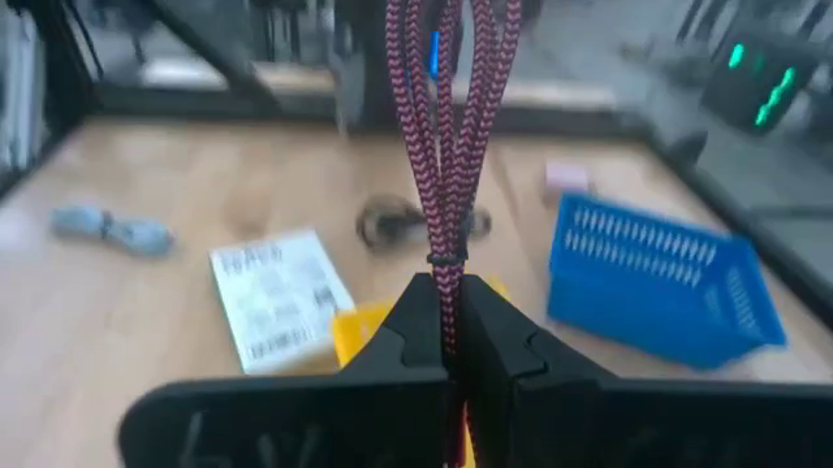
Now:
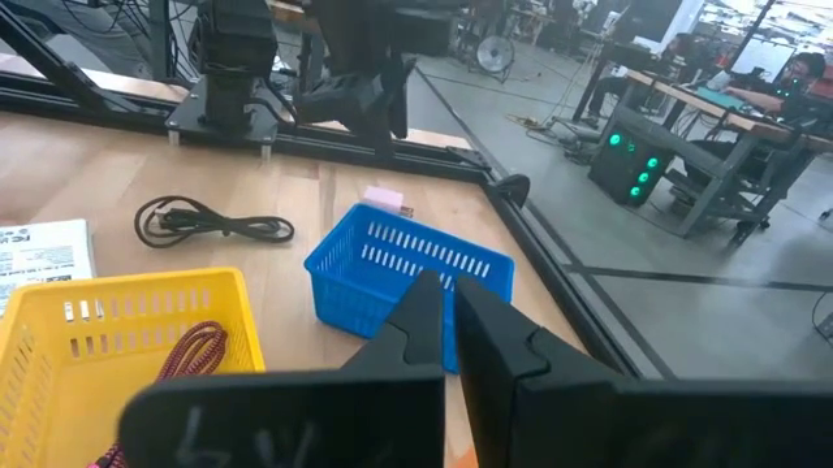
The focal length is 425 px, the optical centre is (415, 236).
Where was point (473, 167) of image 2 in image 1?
[637, 126]
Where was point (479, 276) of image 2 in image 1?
[703, 263]
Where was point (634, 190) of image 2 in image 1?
[762, 113]
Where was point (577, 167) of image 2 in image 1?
[686, 94]
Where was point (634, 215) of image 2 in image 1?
[762, 141]
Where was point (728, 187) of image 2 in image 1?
out of view
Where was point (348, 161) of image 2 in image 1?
[506, 134]
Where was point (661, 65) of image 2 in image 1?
out of view
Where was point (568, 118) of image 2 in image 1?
[670, 39]
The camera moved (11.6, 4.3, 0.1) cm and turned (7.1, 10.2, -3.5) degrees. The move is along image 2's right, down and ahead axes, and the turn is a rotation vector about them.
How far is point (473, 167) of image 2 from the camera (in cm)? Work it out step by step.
Match in image 1: (637, 126)
Lens distortion: small
With the camera's turn undone = (637, 126) rotated by (-7.1, -10.2, 3.5) degrees = (549, 197)
Parallax in x = 549 − 473 = 76 px
Pixels from centre = 549 − 415 = 134 px
Depth = (focal length × move right − pixels from centre × move ahead) ÷ parallax = (425 × 11.6 − 134 × 0.1) ÷ 76 = (4930 − 13.4) ÷ 76 = 4916.6 ÷ 76 = 64.7 cm
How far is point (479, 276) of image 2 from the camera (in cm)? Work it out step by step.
Match in image 1: (703, 263)
Lens distortion: small
With the camera's turn undone = (703, 263) rotated by (-7.1, -10.2, 3.5) degrees = (604, 326)
Parallax in x = 604 − 479 = 125 px
Pixels from centre = 604 − 415 = 189 px
Depth = (focal length × move right − pixels from centre × move ahead) ÷ parallax = (425 × 11.6 − 189 × 0.1) ÷ 125 = (4930 − 18.9) ÷ 125 = 4911.1 ÷ 125 = 39.3 cm
